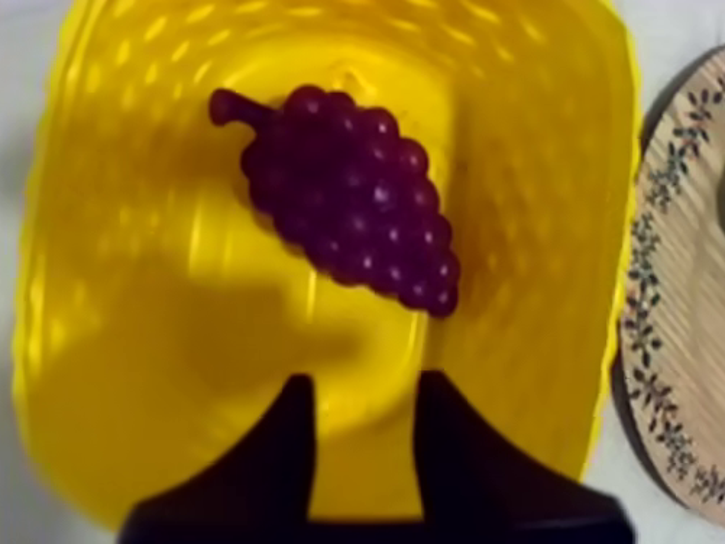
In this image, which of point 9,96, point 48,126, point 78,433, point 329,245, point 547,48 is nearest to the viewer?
point 48,126

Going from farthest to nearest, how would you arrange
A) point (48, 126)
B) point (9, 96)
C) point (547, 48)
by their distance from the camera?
point (9, 96), point (547, 48), point (48, 126)

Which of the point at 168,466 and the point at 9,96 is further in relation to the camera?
the point at 9,96

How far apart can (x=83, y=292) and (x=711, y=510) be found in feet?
1.178

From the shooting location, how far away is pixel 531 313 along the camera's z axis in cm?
21.6

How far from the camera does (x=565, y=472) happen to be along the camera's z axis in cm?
17.1

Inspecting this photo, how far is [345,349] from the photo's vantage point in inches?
10.70

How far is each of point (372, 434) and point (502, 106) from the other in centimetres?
16.7

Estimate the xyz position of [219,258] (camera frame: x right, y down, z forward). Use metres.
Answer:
(-0.070, -0.007, 0.268)

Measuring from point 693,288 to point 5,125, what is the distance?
1.307 feet

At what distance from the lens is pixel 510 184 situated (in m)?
0.239

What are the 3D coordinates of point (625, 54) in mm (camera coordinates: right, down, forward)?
(88, -72, 161)

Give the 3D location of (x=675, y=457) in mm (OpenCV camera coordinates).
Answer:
(179, 106, 271)

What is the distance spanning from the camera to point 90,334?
0.641ft

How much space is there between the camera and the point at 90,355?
19.4 centimetres

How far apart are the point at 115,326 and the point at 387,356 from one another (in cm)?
12.9

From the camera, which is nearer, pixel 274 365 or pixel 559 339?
pixel 559 339

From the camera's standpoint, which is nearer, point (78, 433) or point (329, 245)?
point (78, 433)

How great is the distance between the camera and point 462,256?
0.894 feet

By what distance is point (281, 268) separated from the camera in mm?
269

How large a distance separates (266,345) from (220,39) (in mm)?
148

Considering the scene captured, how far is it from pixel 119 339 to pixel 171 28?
0.132 meters

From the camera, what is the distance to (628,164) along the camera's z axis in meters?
0.162
